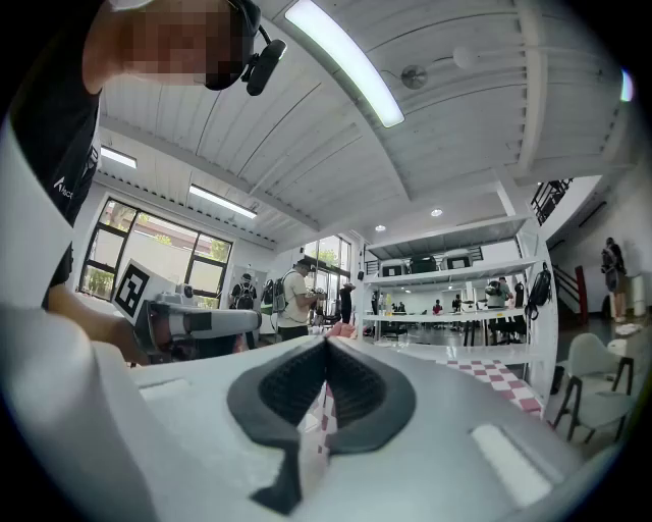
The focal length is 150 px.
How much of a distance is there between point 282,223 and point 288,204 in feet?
2.964

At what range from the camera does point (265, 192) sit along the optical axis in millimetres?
2719

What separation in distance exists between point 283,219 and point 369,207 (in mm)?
2079

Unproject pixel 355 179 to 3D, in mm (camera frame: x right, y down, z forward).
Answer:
(468, -1343, 2360)

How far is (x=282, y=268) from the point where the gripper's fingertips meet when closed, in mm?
5431

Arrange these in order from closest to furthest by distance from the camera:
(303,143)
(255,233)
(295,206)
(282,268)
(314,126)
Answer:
(314,126), (303,143), (295,206), (255,233), (282,268)

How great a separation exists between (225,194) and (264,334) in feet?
12.599

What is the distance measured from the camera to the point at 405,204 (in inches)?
97.61

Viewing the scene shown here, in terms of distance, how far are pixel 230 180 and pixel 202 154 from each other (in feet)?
2.165

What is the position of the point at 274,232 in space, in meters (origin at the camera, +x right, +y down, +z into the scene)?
(-1.579, -0.829, 4.441)

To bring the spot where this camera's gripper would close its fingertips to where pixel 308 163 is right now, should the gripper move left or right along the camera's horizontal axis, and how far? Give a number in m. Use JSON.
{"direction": "left", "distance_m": 0.277}

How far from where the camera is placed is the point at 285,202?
118.99 inches

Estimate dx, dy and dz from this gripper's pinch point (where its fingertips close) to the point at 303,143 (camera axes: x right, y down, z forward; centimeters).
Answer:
(-31.3, -162.6, 164.2)

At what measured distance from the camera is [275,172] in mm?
2256

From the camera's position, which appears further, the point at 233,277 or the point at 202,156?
the point at 233,277

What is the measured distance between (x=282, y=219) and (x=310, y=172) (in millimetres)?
1704

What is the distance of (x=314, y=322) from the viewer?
6116 mm

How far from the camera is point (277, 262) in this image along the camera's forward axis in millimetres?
5182

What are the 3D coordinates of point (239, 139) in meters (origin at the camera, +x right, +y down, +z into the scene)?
(-1.203, -1.678, 1.618)

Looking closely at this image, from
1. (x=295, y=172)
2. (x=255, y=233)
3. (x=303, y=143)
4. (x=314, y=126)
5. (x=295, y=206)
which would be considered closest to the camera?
(x=314, y=126)

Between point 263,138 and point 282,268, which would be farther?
point 282,268

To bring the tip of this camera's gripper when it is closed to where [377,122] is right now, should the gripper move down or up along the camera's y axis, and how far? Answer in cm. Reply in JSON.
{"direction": "up", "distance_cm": 168.9}

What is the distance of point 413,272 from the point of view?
5.803 feet

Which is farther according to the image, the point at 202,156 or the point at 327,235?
the point at 327,235

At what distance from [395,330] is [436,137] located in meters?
3.177

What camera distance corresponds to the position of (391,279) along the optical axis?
5.729 ft

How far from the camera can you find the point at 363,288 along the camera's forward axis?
1952 mm
